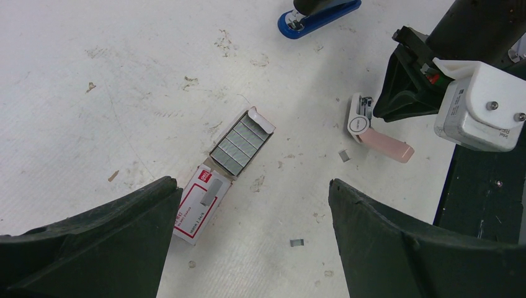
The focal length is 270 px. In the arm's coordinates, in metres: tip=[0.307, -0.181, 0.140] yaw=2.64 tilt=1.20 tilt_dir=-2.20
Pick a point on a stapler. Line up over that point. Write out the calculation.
Stapler: at (393, 148)
Going straight down, the gripper lands at: (219, 203)
Error right in the image ≈ 0.174 m
Error up in the image ≈ 0.060 m
Image right, in the arm's axes = (cos(yaw), sin(yaw)) = (cos(2.64), sin(2.64)) = (-0.877, 0.481)
Image up, in the arm's axes = (-sin(yaw), cos(yaw)) = (-0.481, -0.877)
Move = error right × image right + error up × image up = 0.174 × (-0.877, 0.481) + 0.060 × (-0.481, -0.877) = (-0.181, 0.031) m
New position = tip + move = (0.307, -0.181) + (-0.181, 0.031) = (0.126, -0.150) m
Distance to move = √((-0.181)² + 0.031²) = 0.184 m
Lined up before moving (within 0.02 m)? 0.184 ≥ 0.02, so no
